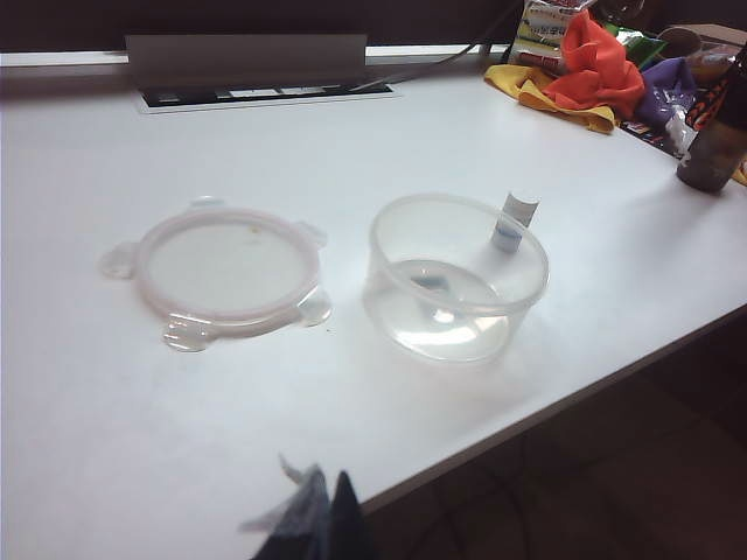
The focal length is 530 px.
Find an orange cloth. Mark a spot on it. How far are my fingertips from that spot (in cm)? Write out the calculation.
Where the fingertips would meet: at (331, 493), depth ≈ 9.5 cm
Orange cloth: at (600, 78), depth ≈ 93.2 cm
Ahead = object depth - fingertip depth = 93.2 - 9.5 = 83.7 cm
Right of the fingertips ≈ 38.9 cm
Down from the fingertips ≈ -39.3 cm
Total distance = √(ahead² + right² + down²) = √(83.7² + 38.9² + (-39.3)²) = 100.3 cm
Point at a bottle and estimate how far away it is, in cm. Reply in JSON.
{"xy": [717, 151], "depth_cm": 76.3}
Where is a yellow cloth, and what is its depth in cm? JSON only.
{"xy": [525, 82], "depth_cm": 96.8}
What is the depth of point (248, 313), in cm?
44.2
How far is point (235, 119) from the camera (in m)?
0.697
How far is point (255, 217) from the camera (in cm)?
54.2
